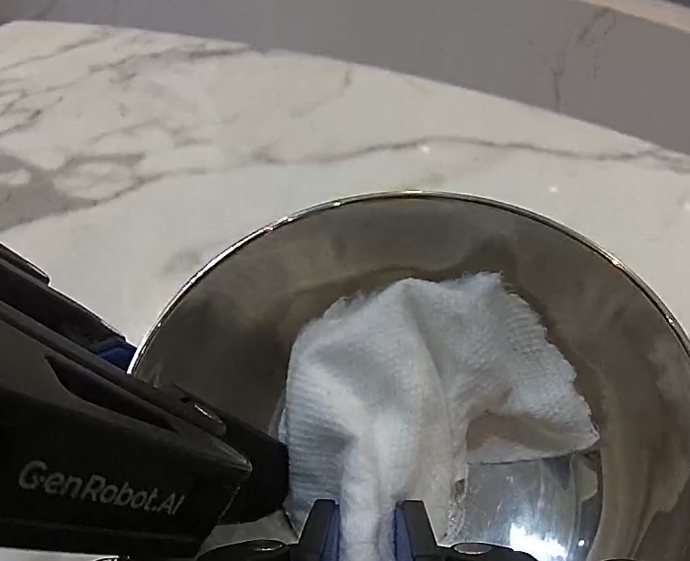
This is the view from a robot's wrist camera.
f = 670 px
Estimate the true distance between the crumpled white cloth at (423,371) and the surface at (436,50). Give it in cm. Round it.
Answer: Roughly 141 centimetres in a straight line.
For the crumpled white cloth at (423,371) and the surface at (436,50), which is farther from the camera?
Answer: I think the surface at (436,50).
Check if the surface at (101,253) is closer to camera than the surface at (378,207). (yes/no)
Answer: no
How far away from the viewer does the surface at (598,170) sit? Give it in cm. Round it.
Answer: Its depth is about 40 centimetres.
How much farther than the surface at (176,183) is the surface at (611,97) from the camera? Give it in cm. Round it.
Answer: by 92 centimetres
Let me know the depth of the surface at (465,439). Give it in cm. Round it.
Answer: That's 15 centimetres.
